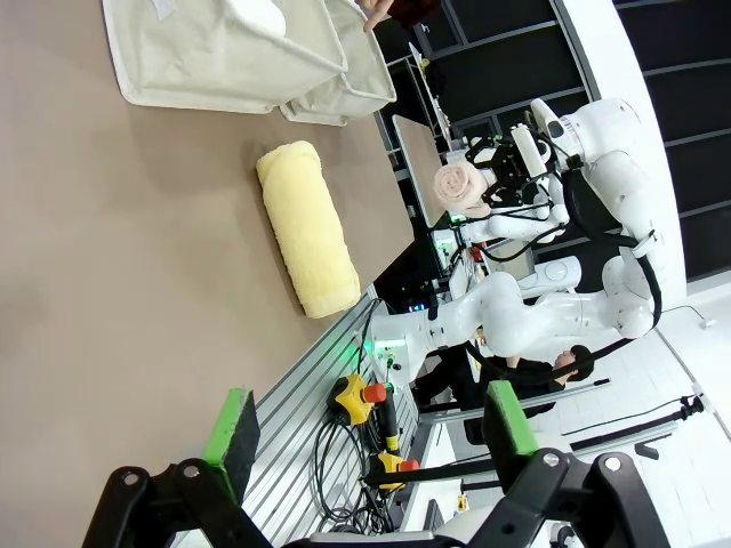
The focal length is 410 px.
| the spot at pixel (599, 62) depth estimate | 364 cm |
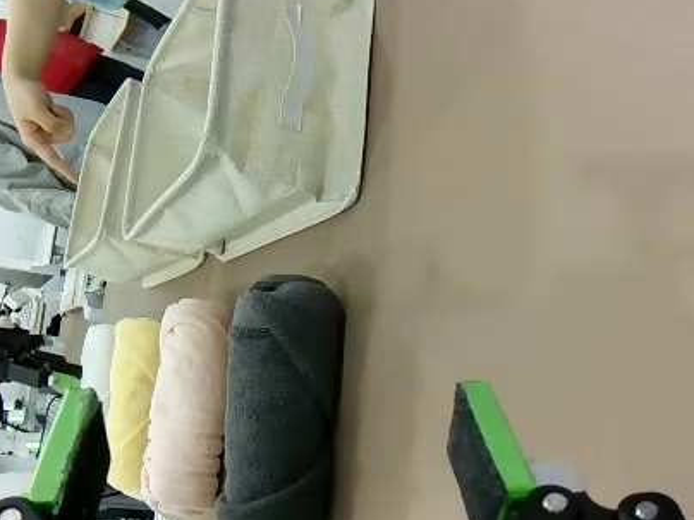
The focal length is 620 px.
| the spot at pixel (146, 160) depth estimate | 67 cm |
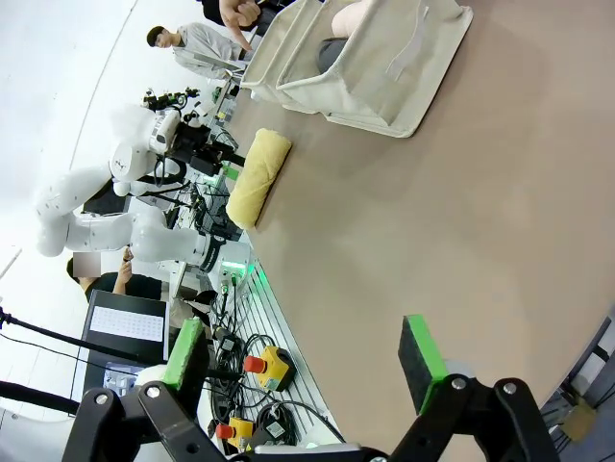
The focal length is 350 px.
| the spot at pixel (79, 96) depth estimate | 359 cm |
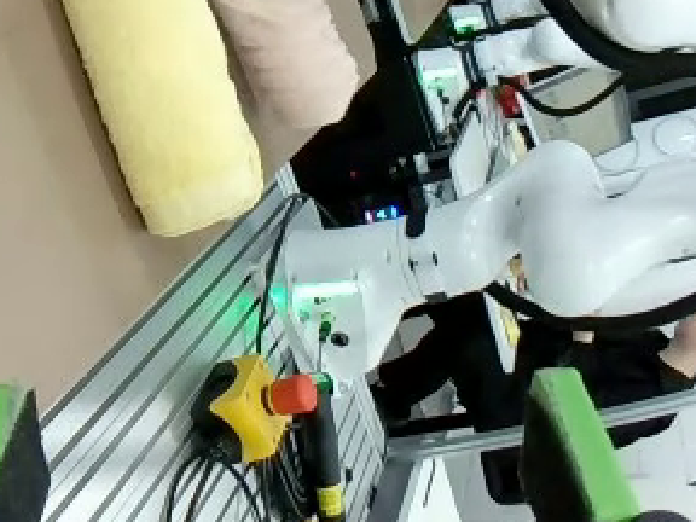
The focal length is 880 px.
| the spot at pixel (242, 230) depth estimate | 98 cm |
